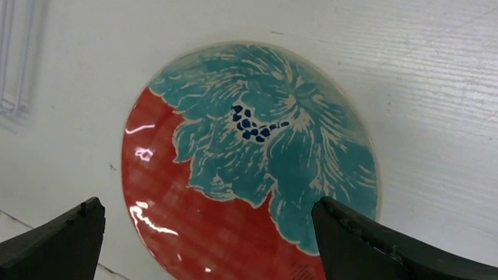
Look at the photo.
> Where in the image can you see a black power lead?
I can't see the black power lead here.
> so is the teal flower at column 249, row 174 left of the tool tip or what
True or false?
False.
